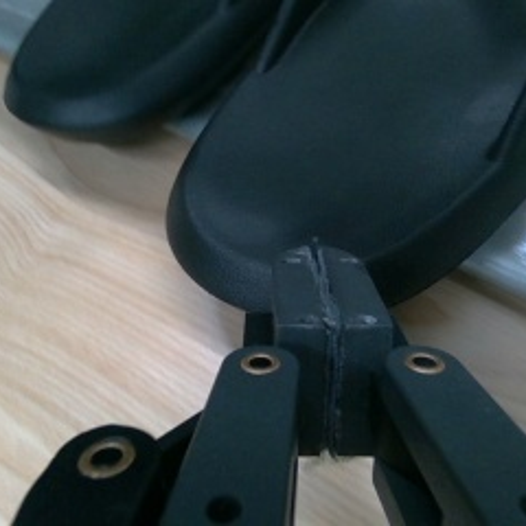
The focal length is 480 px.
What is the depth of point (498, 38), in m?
0.132
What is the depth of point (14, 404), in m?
0.153
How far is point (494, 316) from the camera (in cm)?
13.8
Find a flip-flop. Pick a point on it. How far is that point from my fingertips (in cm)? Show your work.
Where the fingertips would meet: at (312, 290), depth ≈ 11.2 cm
Flip-flop: at (119, 60), depth ≈ 16.9 cm
Ahead = object depth - fingertip depth = 16.9 - 11.2 = 5.7 cm
Right of the fingertips ≈ -6.4 cm
Down from the fingertips ≈ -7.8 cm
Distance = sqrt(ahead^2 + right^2 + down^2) = sqrt(5.7^2 + (-6.4)^2 + (-7.8)^2) = 11.6 cm
